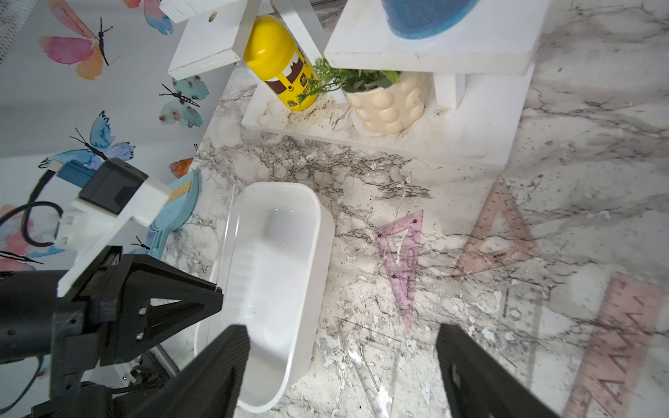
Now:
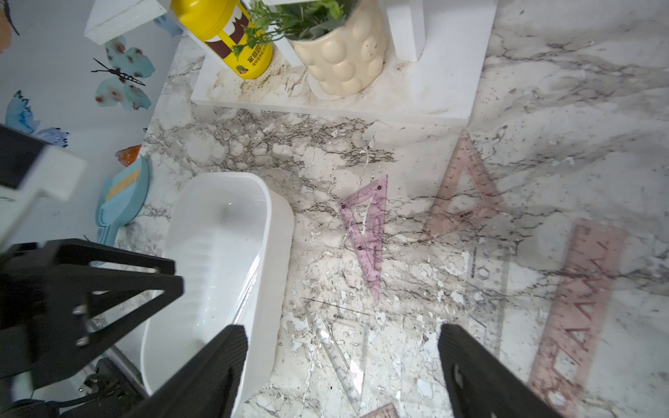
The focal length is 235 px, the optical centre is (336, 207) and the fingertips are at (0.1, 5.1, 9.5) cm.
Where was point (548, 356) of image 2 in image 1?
[580, 404]
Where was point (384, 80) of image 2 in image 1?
[424, 123]
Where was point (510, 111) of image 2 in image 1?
[546, 161]
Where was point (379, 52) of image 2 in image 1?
[421, 99]
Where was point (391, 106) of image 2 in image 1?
[430, 147]
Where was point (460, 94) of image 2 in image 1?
[497, 143]
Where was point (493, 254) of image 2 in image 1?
[525, 297]
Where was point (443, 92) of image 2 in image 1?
[480, 139]
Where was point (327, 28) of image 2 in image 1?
[380, 84]
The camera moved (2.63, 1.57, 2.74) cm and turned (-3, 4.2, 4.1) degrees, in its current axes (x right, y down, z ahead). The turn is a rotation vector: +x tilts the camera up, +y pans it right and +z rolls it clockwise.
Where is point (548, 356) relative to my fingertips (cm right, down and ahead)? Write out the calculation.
Same point in image 1: (580, 404)
Lens distortion: small
With the camera's turn undone = (580, 404) rotated by (3, -4.2, -4.1) degrees = (550, 356)
Shift in x = 550 - 548 = 2 px, too small to triangulate
Depth: about 18.4 cm
Right of the camera: about 16.7 cm
Down from the camera: about 11.0 cm
Offset = (right, down, depth) - fingertips = (16.7, 11.0, 18.4) - (0.1, 5.1, 9.5) = (16.6, 5.9, 8.9) cm
Between the fingers? no
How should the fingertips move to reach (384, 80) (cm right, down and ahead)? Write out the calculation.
Same point in image 1: (424, 123)
Lens distortion: small, but non-square pixels can throw off triangulation
Depth: about 27.6 cm
Right of the camera: about 5.7 cm
Down from the camera: about -13.9 cm
Offset = (right, down, depth) - fingertips = (5.7, -13.9, 27.6) - (0.1, 5.1, 9.5) = (5.6, -19.0, 18.1) cm
Between the fingers? no
